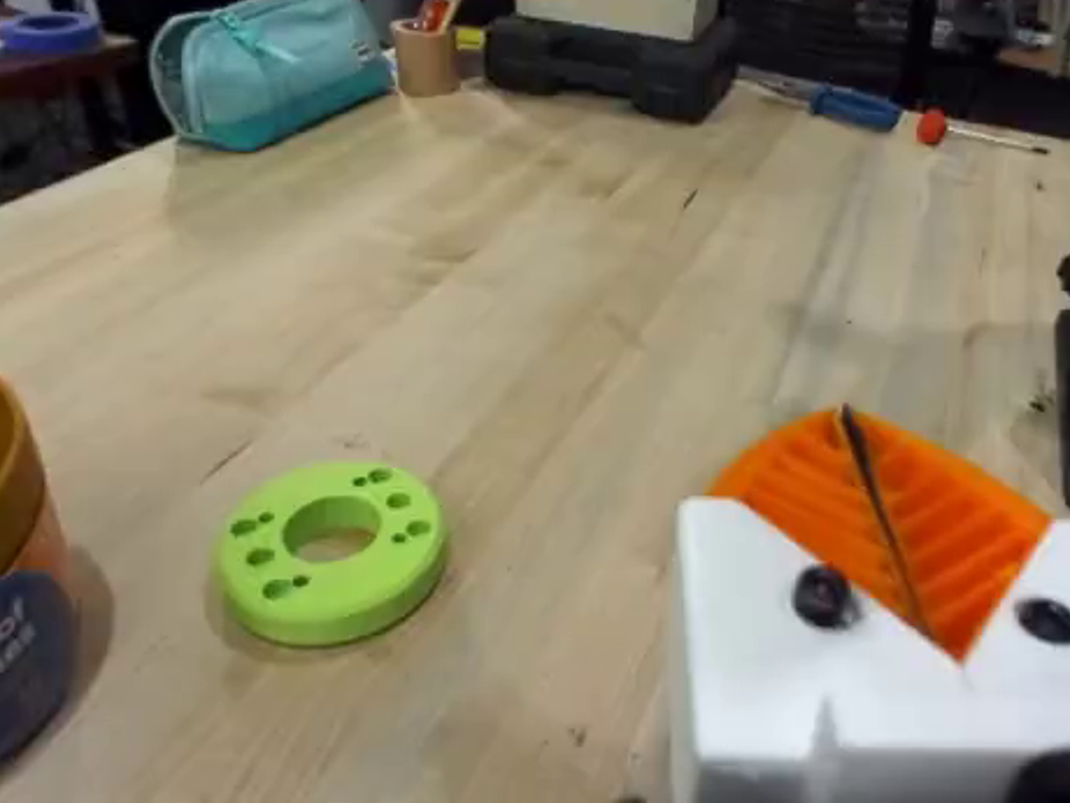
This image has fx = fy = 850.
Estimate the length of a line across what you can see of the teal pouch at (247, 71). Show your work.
True size ≈ 20.0 cm
Opposite edges: (158, 102), (373, 30)
Size in the image = √((373 - 158)² + (102 - 30)²) = 227 px
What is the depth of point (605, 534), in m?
0.377
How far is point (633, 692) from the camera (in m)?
0.314
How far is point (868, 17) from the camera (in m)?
1.609
